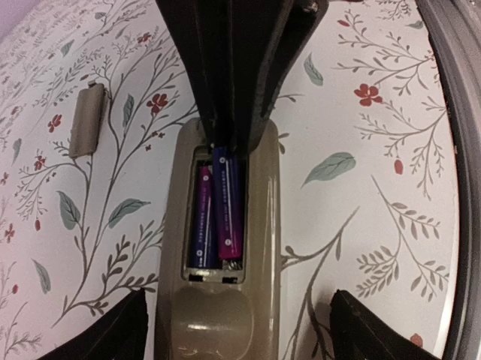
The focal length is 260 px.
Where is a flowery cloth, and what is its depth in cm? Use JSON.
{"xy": [370, 187], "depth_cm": 11.4}
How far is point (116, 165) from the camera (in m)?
0.14
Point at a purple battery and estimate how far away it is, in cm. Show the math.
Pixel: (229, 223)
Opposite edges: (223, 147), (232, 259)
Span in pixels = √((232 - 223)² + (259 - 147)²) = 112 px
Actual span ≈ 4.3 cm
Depth = focal length · actual span / span in pixels = 260 · 4.3 / 112 = 10.0 cm
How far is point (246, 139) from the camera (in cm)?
9.0
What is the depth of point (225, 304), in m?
0.08
